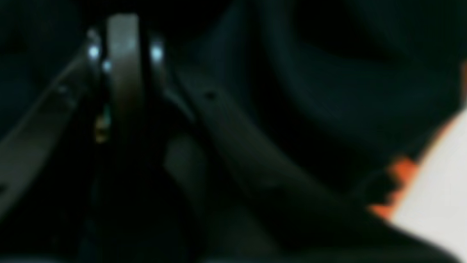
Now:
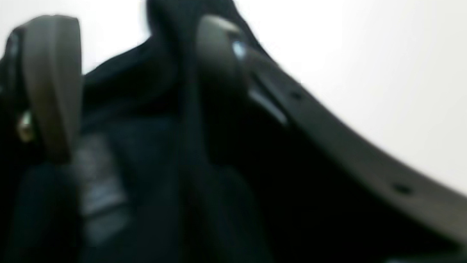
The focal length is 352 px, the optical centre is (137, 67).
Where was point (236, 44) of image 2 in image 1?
on the gripper
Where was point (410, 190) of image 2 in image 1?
on the gripper
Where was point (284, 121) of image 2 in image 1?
on the gripper
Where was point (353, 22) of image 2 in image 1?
out of view
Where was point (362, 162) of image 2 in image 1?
on the gripper
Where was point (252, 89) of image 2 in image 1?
on the gripper
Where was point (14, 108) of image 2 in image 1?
on the gripper
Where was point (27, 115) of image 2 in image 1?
on the gripper
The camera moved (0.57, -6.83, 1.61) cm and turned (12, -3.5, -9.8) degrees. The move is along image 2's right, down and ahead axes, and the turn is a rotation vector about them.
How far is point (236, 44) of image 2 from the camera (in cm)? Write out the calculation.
In image 1: it moves with the camera, so can't triangulate
Depth by eye ≈ 9.0 cm
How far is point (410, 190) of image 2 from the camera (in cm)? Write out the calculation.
In image 1: it moves with the camera, so can't triangulate
Depth by eye ≈ 5.3 cm
